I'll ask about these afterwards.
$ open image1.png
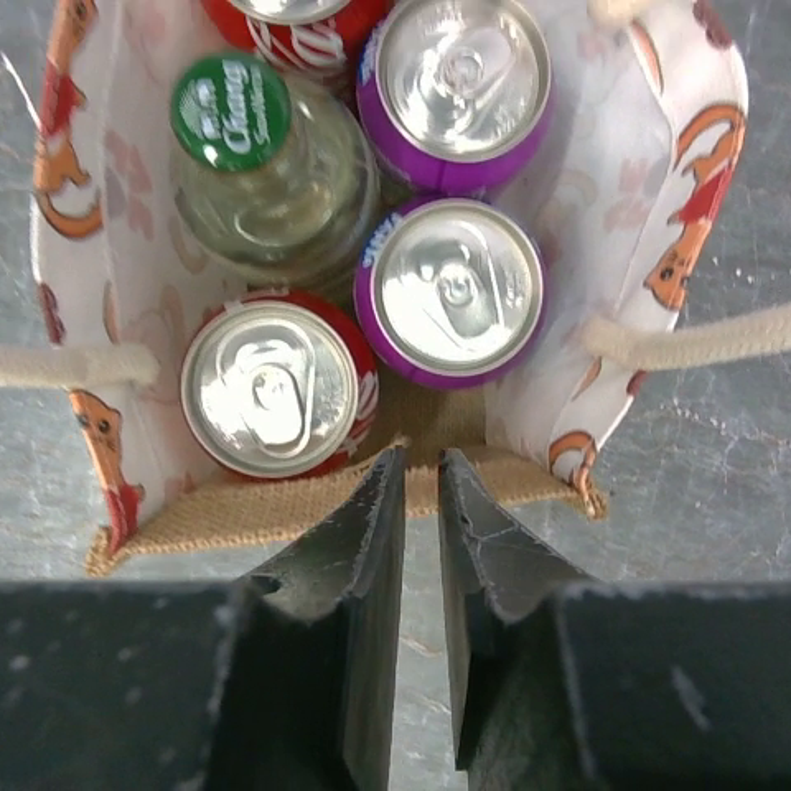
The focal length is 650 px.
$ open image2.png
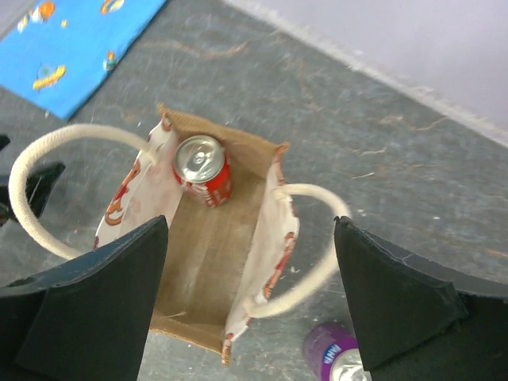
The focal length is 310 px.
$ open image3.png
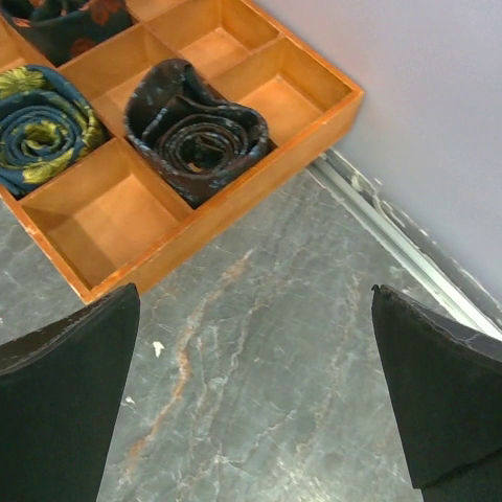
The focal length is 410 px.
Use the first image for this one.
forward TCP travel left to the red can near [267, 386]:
48 mm
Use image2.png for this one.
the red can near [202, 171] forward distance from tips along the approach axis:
143 mm
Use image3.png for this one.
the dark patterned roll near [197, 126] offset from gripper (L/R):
left: 45 mm
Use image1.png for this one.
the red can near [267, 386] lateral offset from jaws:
left: 48 mm
